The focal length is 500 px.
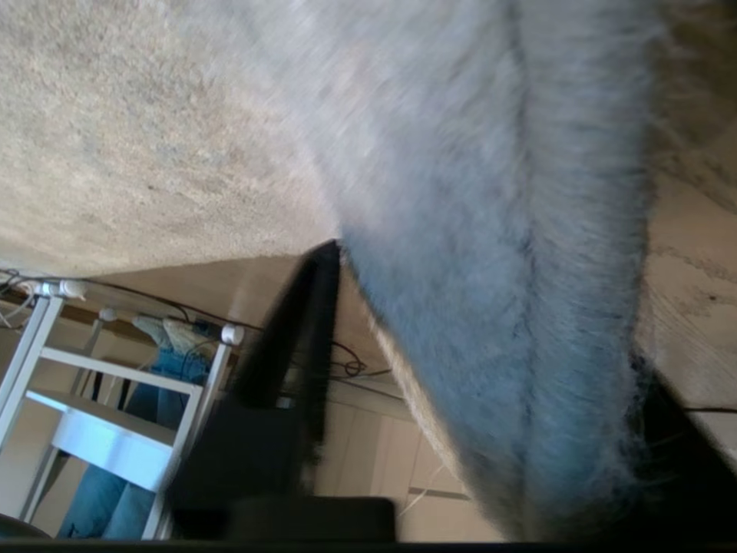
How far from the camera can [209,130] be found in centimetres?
24.8

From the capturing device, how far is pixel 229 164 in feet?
0.93

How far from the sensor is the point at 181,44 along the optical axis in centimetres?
18.7

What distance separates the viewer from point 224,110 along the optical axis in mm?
228

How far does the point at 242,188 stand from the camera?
0.31 metres

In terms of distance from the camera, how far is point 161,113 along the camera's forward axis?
0.24 m
